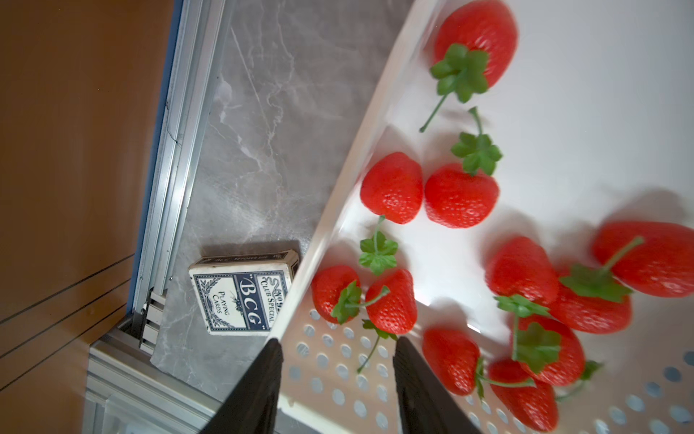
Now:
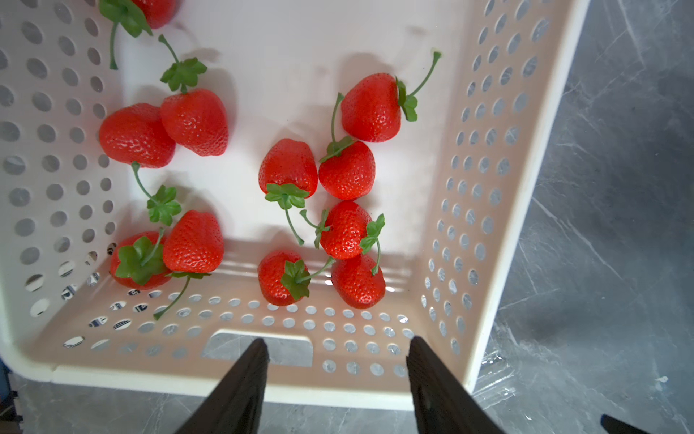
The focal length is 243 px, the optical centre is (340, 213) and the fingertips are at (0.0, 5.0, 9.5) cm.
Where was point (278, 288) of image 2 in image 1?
[459, 377]
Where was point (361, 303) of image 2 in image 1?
[534, 424]
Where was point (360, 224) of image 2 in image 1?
[580, 361]
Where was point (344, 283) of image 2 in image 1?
[526, 401]
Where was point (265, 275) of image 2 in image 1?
[445, 355]
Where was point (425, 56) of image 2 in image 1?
out of view
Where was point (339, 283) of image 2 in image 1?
[521, 398]
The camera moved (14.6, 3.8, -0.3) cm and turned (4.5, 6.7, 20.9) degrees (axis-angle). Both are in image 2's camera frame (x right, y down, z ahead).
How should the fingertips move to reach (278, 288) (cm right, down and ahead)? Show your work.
In image 1: (459, 377)
Lens distortion: small
Corrected for the turn = (459, 377) rotated by (-4.5, -6.7, -20.9) degrees = (483, 346)
Disparity in x = 483 - 278 = 205 px
Pixels from centre = 483 - 340 = 143 px
Depth = (focal length * move right - pixels from centre * move ahead) / disparity = (243 * 14.6 - 143 * (-0.3)) / 205 = (3547.8 - (-42.9)) / 205 = 3590.7 / 205 = 17.5 cm
Right of the camera ≈ -4.5 cm
Down from the camera ≈ 5.0 cm
Offset = (right, down, depth) - fingertips = (-4.5, 5.0, 17.5) - (0.0, 5.0, 9.5) = (-4.5, 0.0, 8.0) cm
Would closing now pinch that exact spot? no
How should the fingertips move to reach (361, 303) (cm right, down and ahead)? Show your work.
In image 1: (534, 424)
Lens distortion: small
Corrected for the turn = (534, 424) rotated by (-4.5, -6.7, -20.9) degrees = (562, 359)
Disparity in x = 562 - 361 = 201 px
Pixels from centre = 562 - 340 = 222 px
Depth = (focal length * move right - pixels from centre * move ahead) / disparity = (243 * 14.6 - 222 * (-0.3)) / 201 = (3547.8 - (-66.6)) / 201 = 3614.4 / 201 = 18.0 cm
Right of the camera ≈ 1.5 cm
Down from the camera ≈ 6.3 cm
Offset = (right, down, depth) - fingertips = (1.5, 6.3, 18.0) - (0.0, 5.0, 9.5) = (1.5, 1.3, 8.5) cm
Would closing now pinch that exact spot? no
